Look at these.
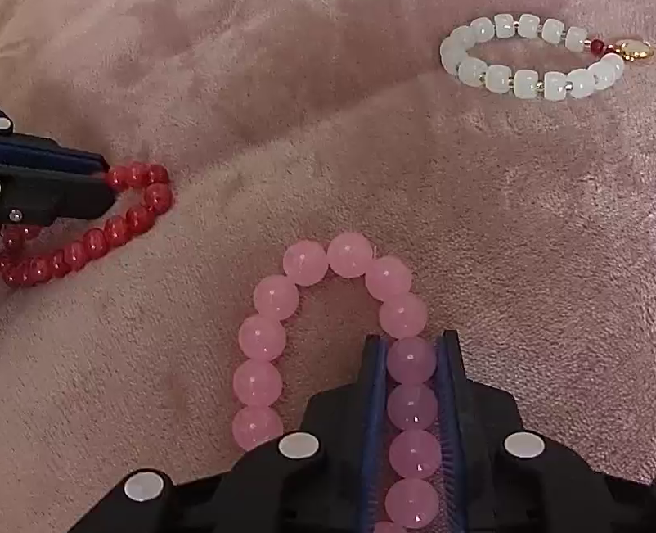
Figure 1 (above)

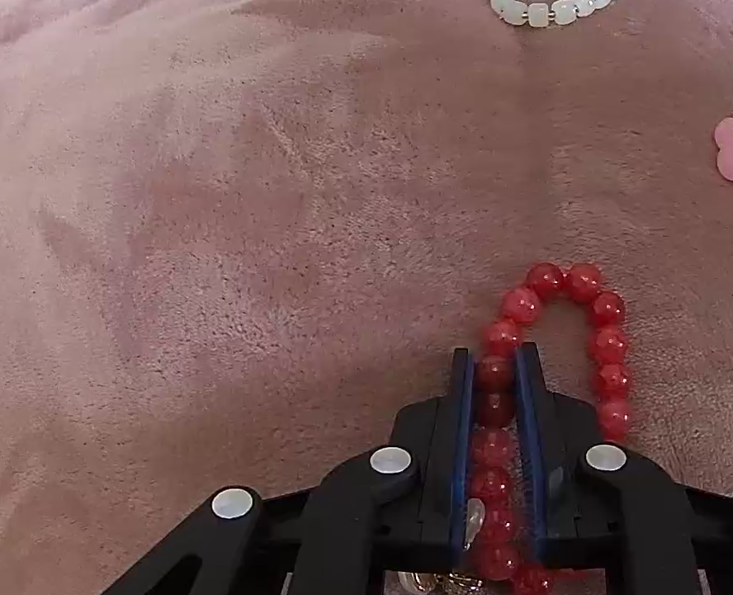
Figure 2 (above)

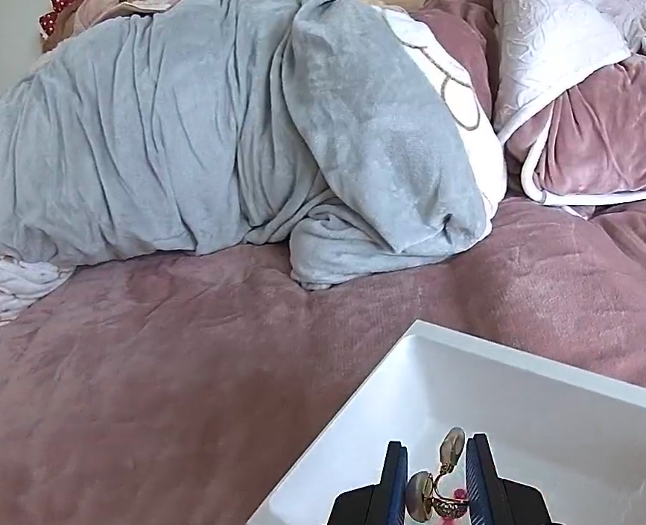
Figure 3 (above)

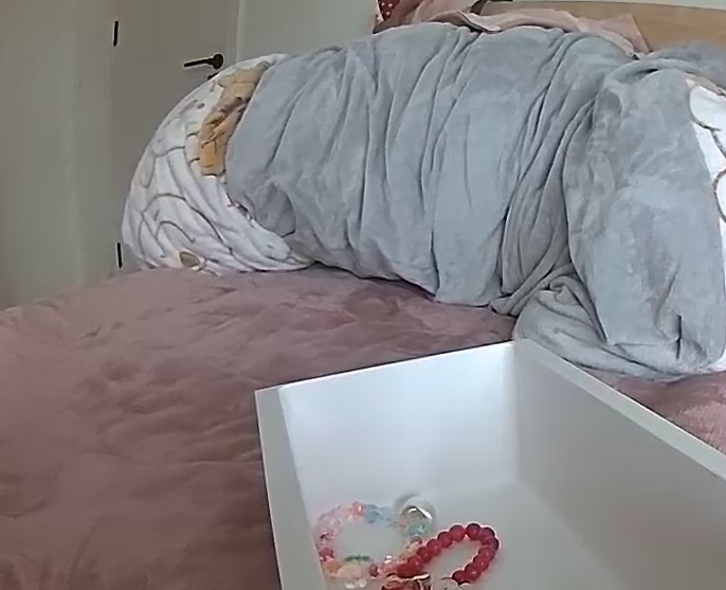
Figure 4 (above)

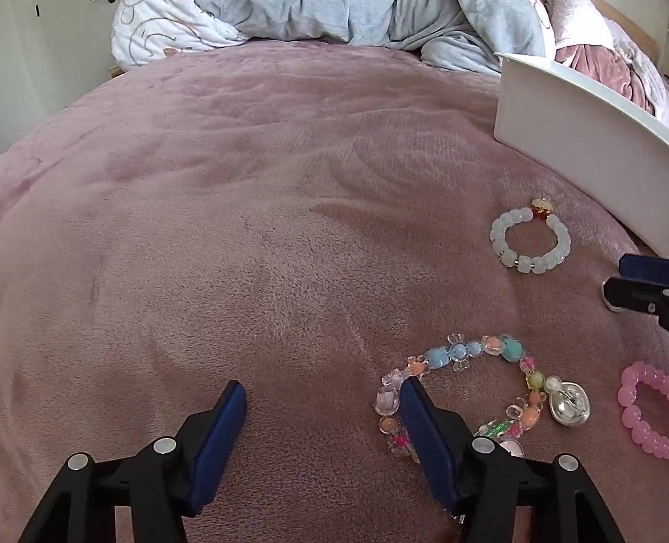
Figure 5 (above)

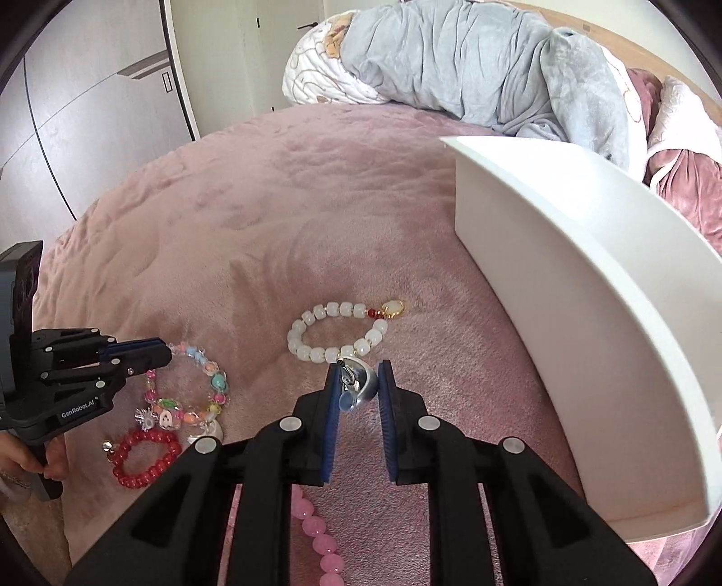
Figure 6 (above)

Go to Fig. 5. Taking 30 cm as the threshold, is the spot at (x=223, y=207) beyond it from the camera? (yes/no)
No
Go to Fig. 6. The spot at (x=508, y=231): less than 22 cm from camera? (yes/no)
Yes
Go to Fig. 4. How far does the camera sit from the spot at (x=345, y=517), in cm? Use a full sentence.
The distance between the lens and the spot at (x=345, y=517) is 40.9 cm.
